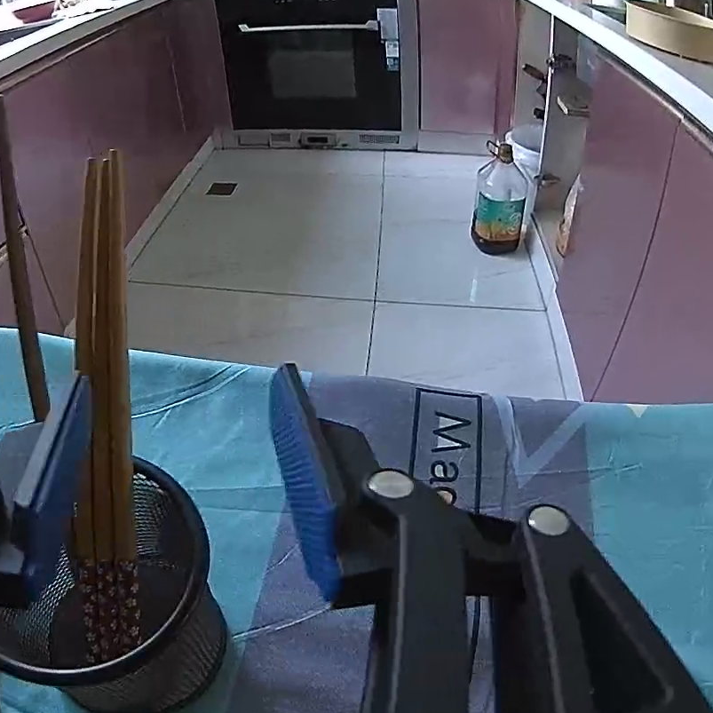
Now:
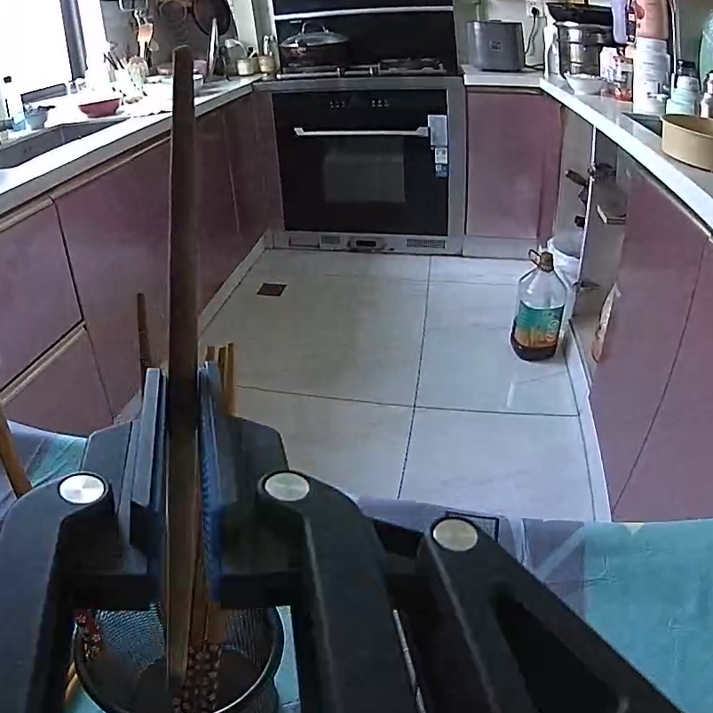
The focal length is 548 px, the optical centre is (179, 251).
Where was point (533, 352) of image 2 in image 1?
[495, 246]
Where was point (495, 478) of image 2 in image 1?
[462, 373]
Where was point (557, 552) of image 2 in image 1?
[553, 438]
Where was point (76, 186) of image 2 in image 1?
[9, 85]
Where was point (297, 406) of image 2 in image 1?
[254, 304]
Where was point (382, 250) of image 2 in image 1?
[334, 147]
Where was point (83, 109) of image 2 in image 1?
[18, 15]
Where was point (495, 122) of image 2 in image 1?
[448, 16]
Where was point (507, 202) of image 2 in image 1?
[462, 96]
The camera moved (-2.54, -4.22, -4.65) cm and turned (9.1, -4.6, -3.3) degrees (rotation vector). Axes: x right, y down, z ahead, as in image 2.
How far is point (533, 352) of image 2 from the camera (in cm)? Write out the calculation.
Match in image 1: (495, 246)
Lens distortion: too large to triangulate
Depth ≈ 133.3 cm
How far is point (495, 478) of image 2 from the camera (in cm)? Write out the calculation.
Match in image 1: (462, 373)
Lens distortion: too large to triangulate
Depth ≈ 100.9 cm
